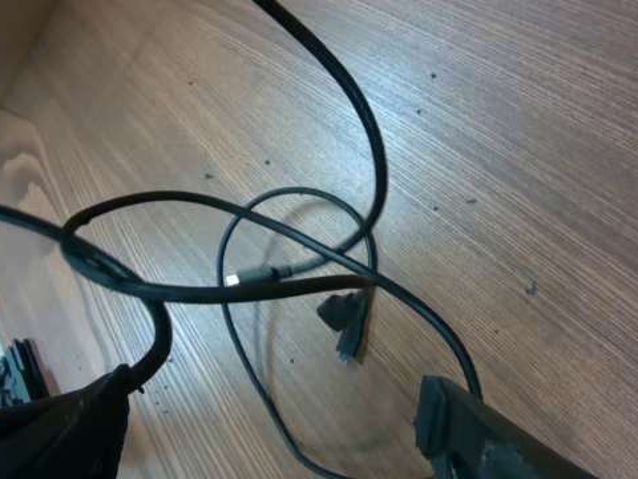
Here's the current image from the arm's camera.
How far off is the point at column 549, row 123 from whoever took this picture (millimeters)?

That's 303 mm.

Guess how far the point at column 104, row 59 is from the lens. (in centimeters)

It's 55.6 cm away.

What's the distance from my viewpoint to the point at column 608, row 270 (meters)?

It's roughly 0.275 m from the lens.

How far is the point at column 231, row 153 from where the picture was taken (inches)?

Roughly 16.7 in from the viewpoint.

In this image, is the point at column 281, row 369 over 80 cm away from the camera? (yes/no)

no

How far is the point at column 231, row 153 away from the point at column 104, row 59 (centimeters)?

Around 29.0 cm.

